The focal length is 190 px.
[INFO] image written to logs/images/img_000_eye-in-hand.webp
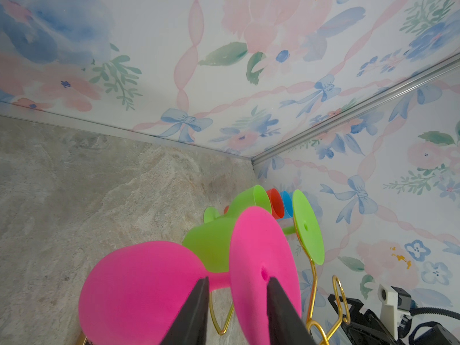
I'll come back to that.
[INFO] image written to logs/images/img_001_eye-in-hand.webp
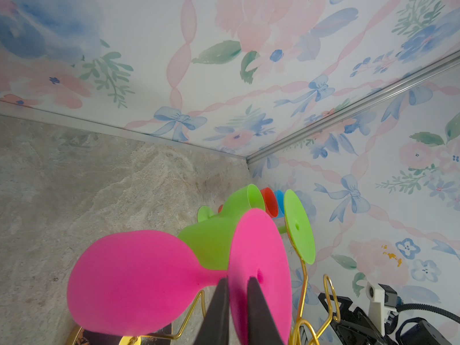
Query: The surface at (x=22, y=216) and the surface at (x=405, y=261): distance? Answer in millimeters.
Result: 972 mm
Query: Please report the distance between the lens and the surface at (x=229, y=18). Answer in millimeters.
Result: 297 mm
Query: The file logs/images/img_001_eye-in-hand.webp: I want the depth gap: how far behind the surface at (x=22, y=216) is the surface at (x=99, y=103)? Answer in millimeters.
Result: 101 mm
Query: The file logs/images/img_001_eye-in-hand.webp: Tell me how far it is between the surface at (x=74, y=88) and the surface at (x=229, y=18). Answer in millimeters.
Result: 265 mm
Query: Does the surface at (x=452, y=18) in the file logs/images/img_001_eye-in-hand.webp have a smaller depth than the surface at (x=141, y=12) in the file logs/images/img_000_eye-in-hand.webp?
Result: nope
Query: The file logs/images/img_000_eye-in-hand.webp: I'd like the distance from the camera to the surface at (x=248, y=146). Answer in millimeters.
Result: 792 mm
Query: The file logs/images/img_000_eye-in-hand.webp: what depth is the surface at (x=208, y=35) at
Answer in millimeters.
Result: 307 mm
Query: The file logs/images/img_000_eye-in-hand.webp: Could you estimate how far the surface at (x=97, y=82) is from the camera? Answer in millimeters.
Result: 322 mm
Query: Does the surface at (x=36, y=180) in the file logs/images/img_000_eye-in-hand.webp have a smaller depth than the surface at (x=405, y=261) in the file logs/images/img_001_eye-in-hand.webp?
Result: yep
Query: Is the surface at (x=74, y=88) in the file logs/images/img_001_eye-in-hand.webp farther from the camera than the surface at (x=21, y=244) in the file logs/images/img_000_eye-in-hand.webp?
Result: yep
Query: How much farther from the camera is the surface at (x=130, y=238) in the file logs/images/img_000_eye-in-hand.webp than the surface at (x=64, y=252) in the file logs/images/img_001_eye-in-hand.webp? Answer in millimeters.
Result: 73 mm
